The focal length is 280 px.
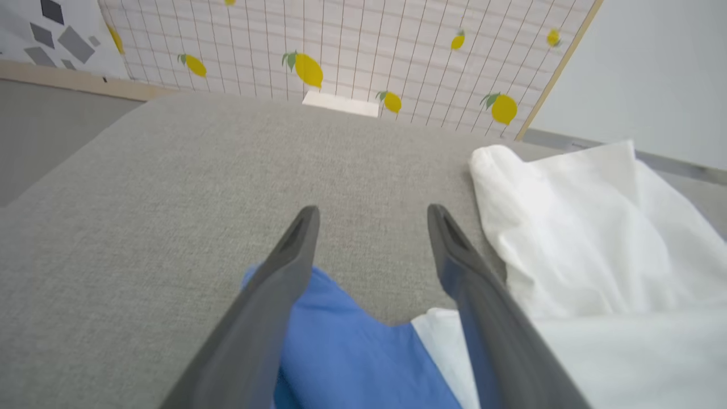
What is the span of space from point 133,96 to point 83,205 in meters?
0.932

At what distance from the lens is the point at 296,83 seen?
0.829m

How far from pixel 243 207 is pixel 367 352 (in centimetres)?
13.7

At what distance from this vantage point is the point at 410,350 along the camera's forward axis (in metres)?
0.148

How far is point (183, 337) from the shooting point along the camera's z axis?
14.7 centimetres

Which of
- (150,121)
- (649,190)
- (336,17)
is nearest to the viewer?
(649,190)

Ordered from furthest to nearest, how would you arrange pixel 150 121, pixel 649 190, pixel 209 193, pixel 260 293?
1. pixel 150 121
2. pixel 649 190
3. pixel 209 193
4. pixel 260 293

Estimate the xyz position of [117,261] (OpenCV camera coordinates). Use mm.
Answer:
(-158, 44, 174)

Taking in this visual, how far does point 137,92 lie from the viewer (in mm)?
883

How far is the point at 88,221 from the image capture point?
195 mm

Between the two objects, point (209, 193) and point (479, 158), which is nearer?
point (209, 193)

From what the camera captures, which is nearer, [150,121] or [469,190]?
[469,190]

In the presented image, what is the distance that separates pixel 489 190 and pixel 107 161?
343 mm

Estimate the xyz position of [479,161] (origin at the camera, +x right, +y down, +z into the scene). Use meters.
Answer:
(0.110, -0.031, 0.263)

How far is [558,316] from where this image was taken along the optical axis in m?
0.174

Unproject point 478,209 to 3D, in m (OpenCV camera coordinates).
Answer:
(0.103, 0.014, 0.246)

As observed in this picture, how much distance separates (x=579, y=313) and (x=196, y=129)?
1.184 feet

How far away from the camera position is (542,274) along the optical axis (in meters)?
0.193

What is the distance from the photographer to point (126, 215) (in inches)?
7.91

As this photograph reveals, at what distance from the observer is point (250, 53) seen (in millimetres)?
777

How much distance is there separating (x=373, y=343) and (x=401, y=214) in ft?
0.344

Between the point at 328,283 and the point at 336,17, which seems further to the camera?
the point at 336,17
